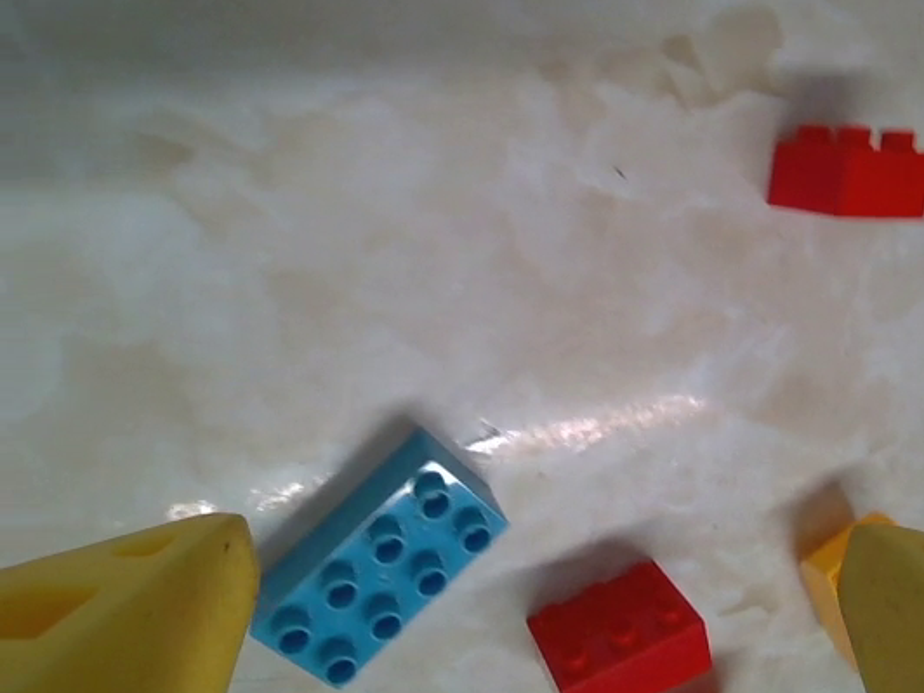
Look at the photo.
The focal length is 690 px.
> When laying out callouts, which side of the blue brick @ (379, 556), right or left, is farther from the gripper?
Options: left | right
left
> If the image were flipped vertically, which would be further left, the red brick @ (617, 631) or the blue brick @ (379, 556)?
Options: the blue brick | the red brick
the blue brick
